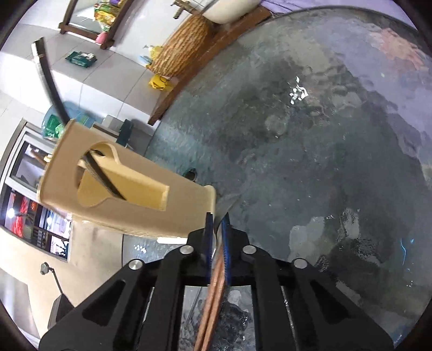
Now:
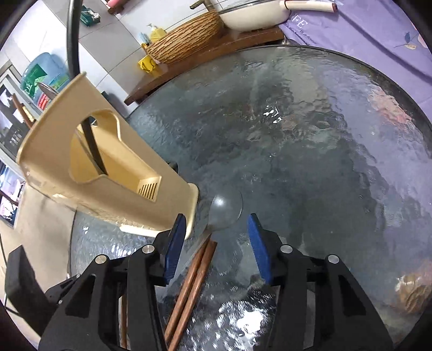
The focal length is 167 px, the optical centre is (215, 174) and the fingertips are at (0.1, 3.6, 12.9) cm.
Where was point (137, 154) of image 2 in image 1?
[139, 172]
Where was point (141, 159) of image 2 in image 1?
[144, 175]
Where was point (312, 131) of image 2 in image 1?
[332, 100]
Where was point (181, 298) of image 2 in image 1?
[209, 301]
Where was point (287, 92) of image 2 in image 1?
[295, 68]
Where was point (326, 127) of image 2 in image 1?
[344, 92]
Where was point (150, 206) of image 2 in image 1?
[160, 216]
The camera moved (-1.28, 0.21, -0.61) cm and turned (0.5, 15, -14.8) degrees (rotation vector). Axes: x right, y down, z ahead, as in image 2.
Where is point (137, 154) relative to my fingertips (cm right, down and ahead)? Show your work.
In image 1: (139, 172)
Lens distortion: too large to triangulate
Depth by eye ≈ 11.7 cm
Right of the camera ≈ -6.0 cm
Down from the camera ≈ -1.5 cm
From the fingertips = (right, down, depth) - fingertips = (-6.0, -1.5, 11.7) - (0.1, 3.6, 12.9) = (-6.1, -5.1, -1.2) cm
Would the fingertips close on that exact spot? no
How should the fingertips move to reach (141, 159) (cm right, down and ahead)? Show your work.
In image 1: (144, 175)
Lens distortion: too large to triangulate
Depth by eye ≈ 12.1 cm
Right of the camera ≈ -5.8 cm
Down from the camera ≈ -1.2 cm
From the fingertips = (right, down, depth) - fingertips = (-5.8, -1.2, 12.1) - (0.1, 3.6, 12.9) = (-5.9, -4.8, -0.8) cm
Would the fingertips close on that exact spot? no
